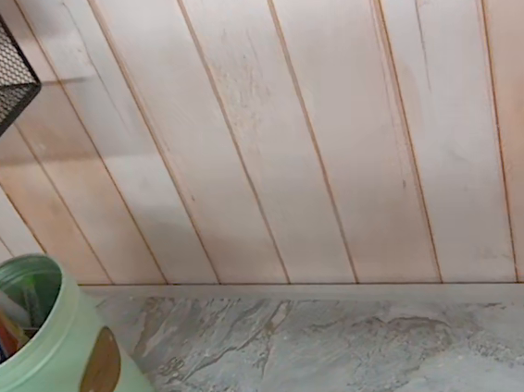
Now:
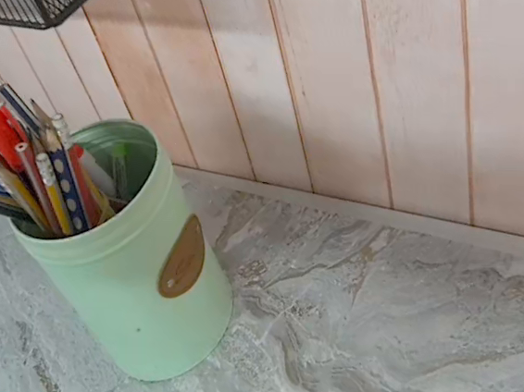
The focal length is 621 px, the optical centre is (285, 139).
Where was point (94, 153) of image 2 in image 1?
[6, 290]
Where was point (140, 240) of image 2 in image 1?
[56, 359]
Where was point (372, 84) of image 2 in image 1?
[247, 179]
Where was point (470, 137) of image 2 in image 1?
[336, 209]
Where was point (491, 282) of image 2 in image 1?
[376, 329]
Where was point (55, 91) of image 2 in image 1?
out of view
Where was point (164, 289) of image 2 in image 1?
out of view
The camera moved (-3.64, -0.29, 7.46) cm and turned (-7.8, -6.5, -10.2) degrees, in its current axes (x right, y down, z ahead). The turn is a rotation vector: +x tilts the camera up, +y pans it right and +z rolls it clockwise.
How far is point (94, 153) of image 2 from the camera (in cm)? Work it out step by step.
In image 1: (6, 290)
Lens distortion: small, but non-square pixels can throw off triangulation
Depth ≈ 43.6 cm
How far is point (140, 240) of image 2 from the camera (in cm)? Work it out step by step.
In image 1: (56, 359)
Lens distortion: small, but non-square pixels can throw off triangulation
Depth ≈ 39.0 cm
